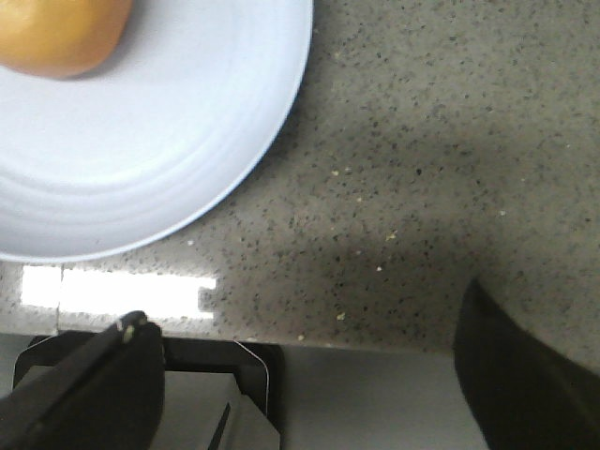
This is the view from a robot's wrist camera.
To get to the orange located at column 51, row 37, does the plate located at column 117, row 154 need to travel up or down in the frame?
up
Is the gripper to the left or right of the orange located at column 51, row 37 in the image?
right
fingertips past the plate located at column 117, row 154 after moving the gripper 25 cm forward?
Yes
Is the plate located at column 117, row 154 offset to the right relative to the end effector?
No
